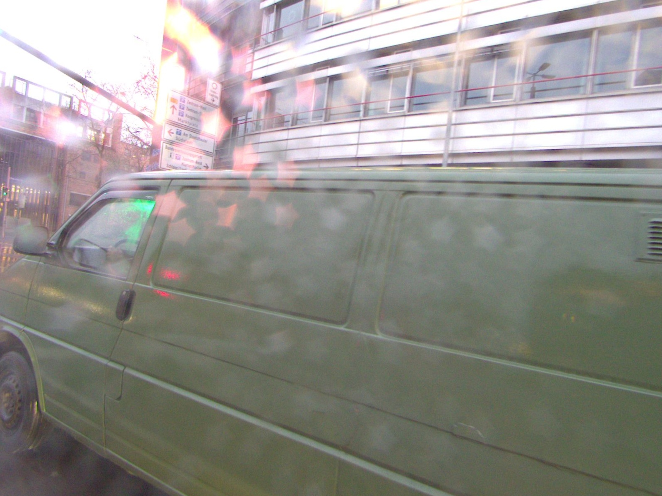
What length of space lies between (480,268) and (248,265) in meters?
0.88

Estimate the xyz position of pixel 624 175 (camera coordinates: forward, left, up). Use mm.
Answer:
(1240, -869, 207)

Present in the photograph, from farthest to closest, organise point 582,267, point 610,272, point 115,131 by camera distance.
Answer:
1. point 115,131
2. point 582,267
3. point 610,272

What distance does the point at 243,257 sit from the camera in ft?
5.53

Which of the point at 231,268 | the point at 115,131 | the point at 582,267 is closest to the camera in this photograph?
the point at 582,267

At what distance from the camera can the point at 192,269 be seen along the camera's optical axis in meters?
1.92

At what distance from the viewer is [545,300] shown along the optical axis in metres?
1.15

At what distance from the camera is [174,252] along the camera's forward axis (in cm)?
204

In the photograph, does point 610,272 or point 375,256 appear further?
point 375,256

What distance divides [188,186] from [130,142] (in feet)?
47.5

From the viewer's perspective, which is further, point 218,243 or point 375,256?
point 218,243

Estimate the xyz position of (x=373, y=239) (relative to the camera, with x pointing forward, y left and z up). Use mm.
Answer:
(1613, -164, 31)

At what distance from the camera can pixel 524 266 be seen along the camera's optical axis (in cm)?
118

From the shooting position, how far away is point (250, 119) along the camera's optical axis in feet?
6.44

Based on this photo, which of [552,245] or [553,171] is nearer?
[552,245]

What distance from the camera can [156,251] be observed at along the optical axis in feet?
6.74

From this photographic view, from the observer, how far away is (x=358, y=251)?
143 centimetres

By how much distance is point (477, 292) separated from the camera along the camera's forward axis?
1322mm

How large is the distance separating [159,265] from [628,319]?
189 centimetres

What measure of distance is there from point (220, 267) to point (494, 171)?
46.5 inches

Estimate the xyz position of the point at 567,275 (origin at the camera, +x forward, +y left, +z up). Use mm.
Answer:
(1151, -654, -74)

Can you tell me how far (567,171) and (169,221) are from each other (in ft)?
5.81

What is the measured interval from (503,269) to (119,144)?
52.1 feet
